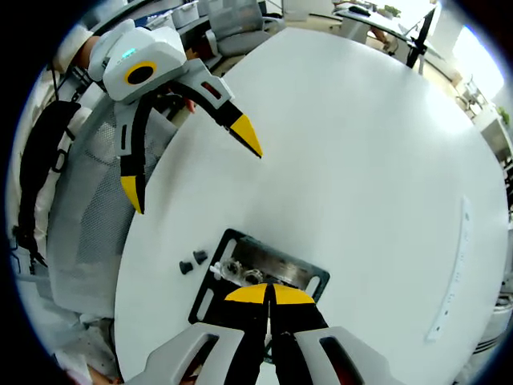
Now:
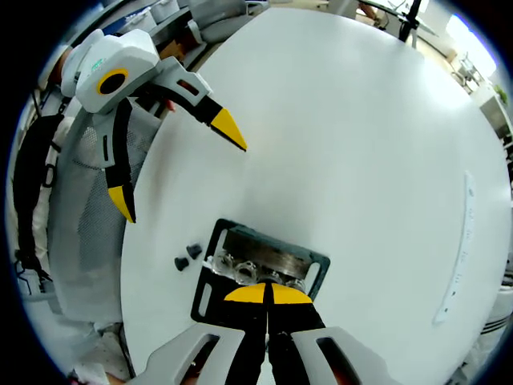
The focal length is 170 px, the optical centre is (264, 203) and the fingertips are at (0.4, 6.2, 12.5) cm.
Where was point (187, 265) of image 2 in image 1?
[191, 269]
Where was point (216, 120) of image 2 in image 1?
[235, 125]
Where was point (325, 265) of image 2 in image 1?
[324, 279]
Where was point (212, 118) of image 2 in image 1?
[232, 122]
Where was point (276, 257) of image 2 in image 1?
[282, 267]
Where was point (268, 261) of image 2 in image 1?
[274, 271]
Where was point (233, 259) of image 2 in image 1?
[241, 266]
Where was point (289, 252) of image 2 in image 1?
[294, 263]
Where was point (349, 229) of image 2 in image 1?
[351, 245]
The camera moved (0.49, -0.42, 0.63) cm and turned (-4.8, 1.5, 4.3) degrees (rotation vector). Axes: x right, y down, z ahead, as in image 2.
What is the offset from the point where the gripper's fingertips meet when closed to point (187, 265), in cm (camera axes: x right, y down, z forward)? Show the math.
Match in image 1: (191, 269)
Lens distortion: too large to triangulate
Depth by eye: about 19.2 cm
Right of the camera: about -9.9 cm
Down from the camera: about 7.9 cm
From the fingertips = (right, down, depth) - fingertips = (-9.9, 7.9, 19.2) - (0.4, 6.2, 12.5) = (-10.3, 1.7, 6.7) cm
Between the fingers? no
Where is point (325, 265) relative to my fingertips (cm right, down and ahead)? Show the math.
Match in image 1: (324, 279)
Lens distortion: too large to triangulate
Depth by eye: about 17.2 cm
Right of the camera: about 6.7 cm
Down from the camera: about 6.9 cm
From the fingertips = (right, down, depth) - fingertips = (6.7, 6.9, 17.2) - (0.4, 6.2, 12.5) = (6.3, 0.7, 4.7) cm
Between the fingers? no
